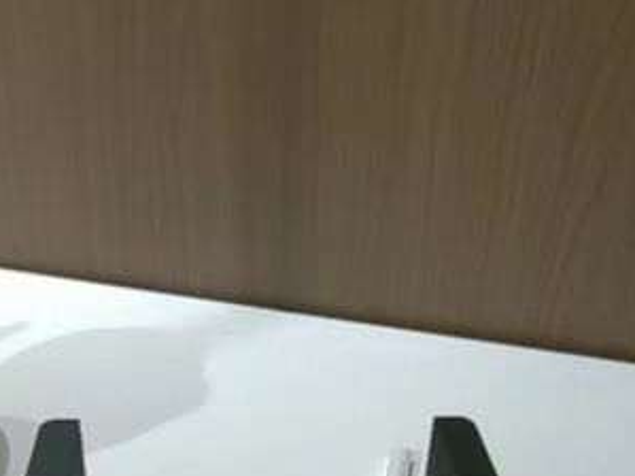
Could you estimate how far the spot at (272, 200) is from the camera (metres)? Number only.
0.434
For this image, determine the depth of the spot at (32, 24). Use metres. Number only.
0.418
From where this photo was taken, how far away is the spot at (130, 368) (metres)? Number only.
0.406
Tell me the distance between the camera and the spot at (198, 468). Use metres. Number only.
0.345
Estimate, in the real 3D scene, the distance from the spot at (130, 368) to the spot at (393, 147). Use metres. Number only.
0.167
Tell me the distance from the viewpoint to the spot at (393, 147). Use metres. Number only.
0.407
